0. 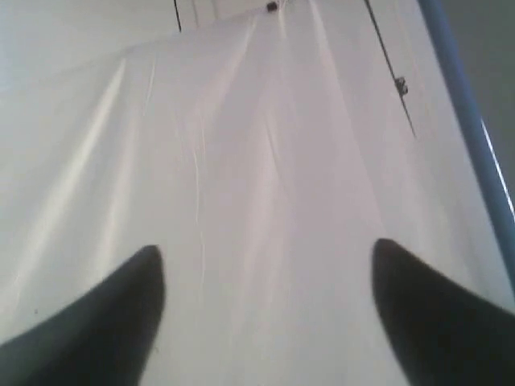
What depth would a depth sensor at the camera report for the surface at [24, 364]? About 6.1 cm.
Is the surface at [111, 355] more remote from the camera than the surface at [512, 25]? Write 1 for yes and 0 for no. 0
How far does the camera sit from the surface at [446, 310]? About 8.4 cm.
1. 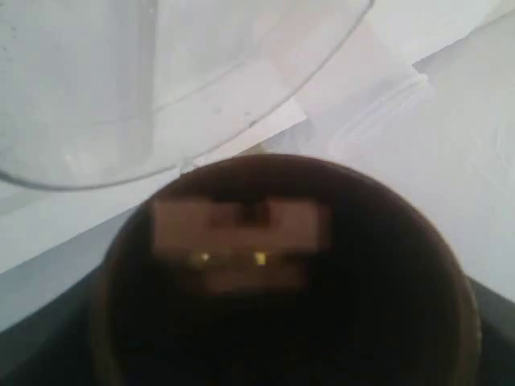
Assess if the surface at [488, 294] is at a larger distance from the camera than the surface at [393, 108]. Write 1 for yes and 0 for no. 0
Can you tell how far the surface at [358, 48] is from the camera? About 36.0 cm.
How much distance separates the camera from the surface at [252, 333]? About 7.3 cm.
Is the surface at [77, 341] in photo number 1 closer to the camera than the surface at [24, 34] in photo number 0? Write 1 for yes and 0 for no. 1
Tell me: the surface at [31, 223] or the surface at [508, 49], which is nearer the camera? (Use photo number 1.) The surface at [31, 223].
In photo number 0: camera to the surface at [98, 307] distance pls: About 8.1 cm.
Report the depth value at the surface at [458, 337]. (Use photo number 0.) About 7.1 cm.
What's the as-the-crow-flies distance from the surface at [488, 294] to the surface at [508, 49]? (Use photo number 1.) About 112.1 cm.
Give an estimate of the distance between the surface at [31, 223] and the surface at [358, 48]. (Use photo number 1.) About 38.8 cm.
